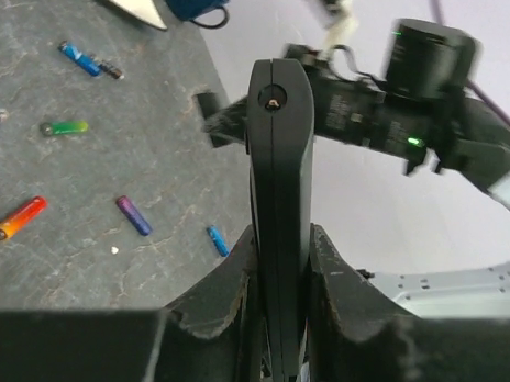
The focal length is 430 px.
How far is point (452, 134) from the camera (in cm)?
37.3
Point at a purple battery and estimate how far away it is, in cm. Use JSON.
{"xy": [130, 211], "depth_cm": 38.8}
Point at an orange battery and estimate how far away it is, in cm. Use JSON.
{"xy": [6, 229], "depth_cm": 26.1}
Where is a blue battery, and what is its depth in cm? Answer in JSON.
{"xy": [67, 48], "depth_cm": 39.1}
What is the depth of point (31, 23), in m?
0.367
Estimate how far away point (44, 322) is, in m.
0.033
